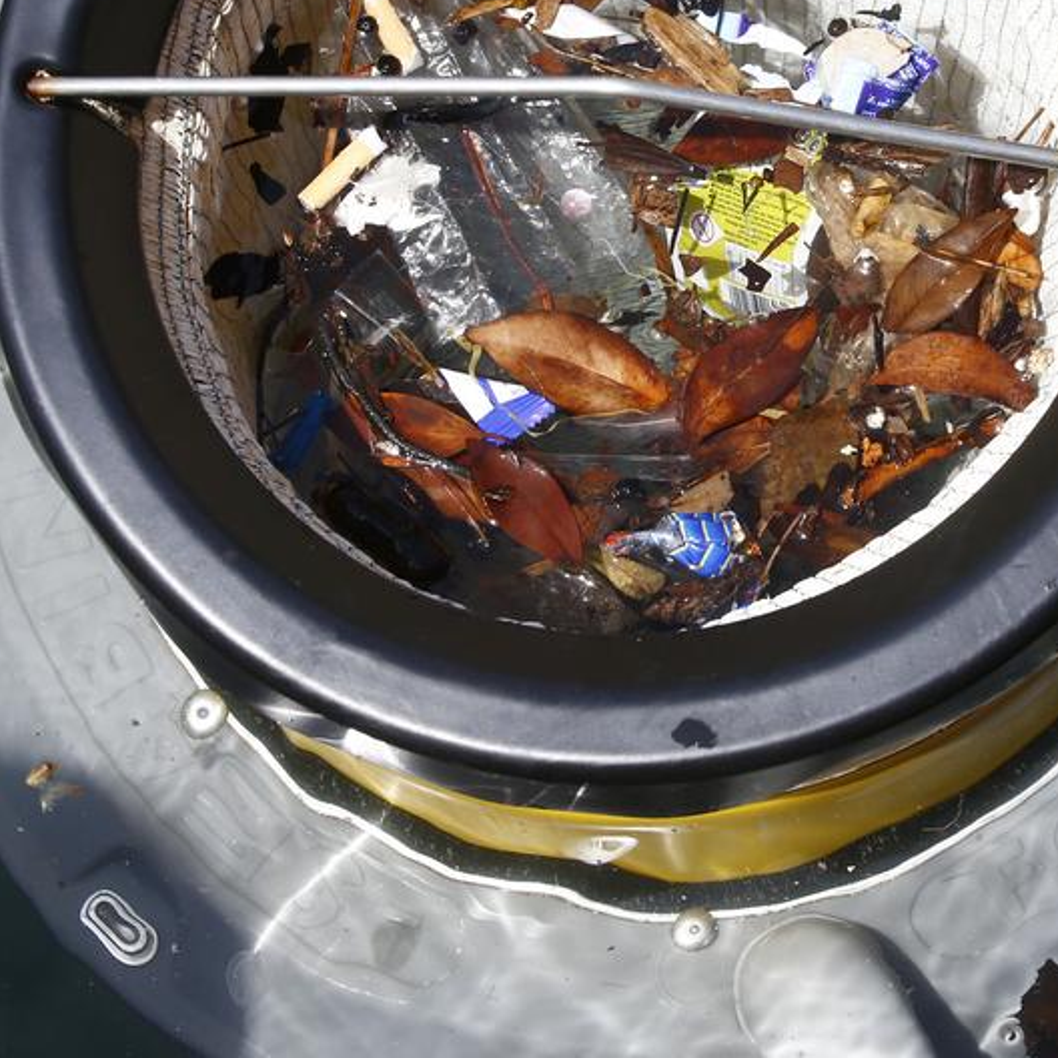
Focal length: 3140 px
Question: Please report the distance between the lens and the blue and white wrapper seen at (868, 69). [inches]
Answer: It's roughly 54.1 in from the lens.

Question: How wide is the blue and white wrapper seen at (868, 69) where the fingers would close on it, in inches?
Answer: Just about 1.8 in.

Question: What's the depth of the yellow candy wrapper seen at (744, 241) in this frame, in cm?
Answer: About 140.0 cm from the camera.

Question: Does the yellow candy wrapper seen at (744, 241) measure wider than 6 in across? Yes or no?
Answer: no

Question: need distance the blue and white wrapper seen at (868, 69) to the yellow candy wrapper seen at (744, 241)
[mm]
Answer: They're about 96 mm apart.

